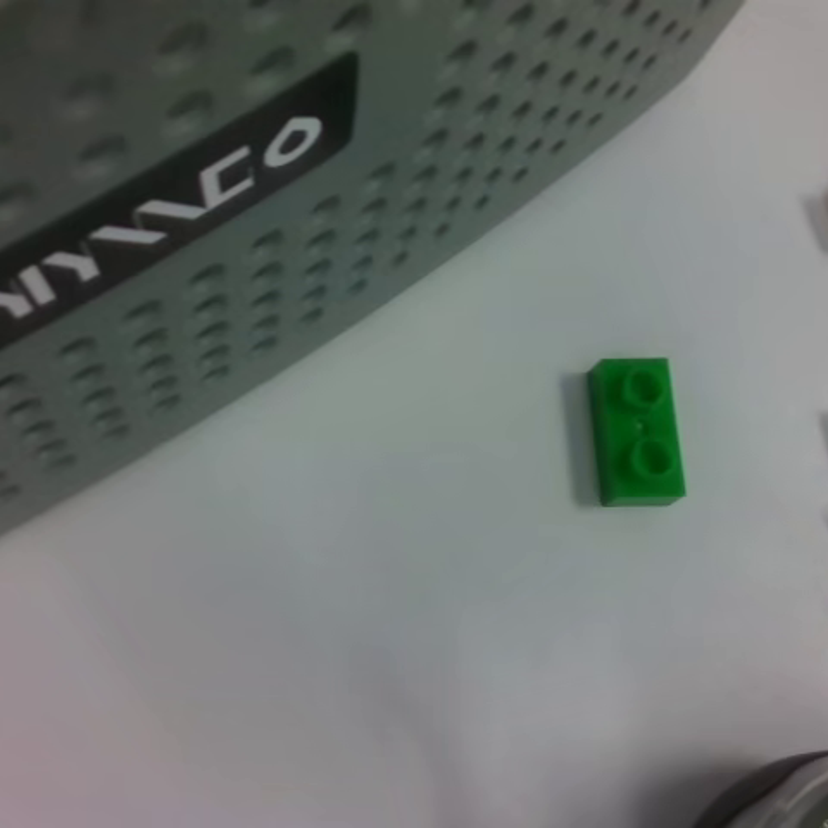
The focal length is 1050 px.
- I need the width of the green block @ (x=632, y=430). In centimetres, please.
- 1.8 centimetres
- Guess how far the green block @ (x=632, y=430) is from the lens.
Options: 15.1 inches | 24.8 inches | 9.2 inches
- 9.2 inches
